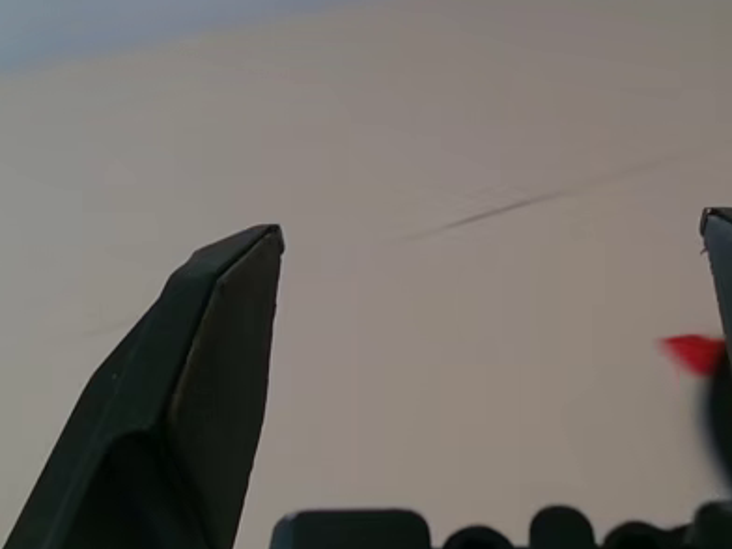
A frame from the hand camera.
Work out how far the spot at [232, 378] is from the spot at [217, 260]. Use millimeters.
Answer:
I get 17 mm.
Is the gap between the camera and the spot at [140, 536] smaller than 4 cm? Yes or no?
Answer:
no
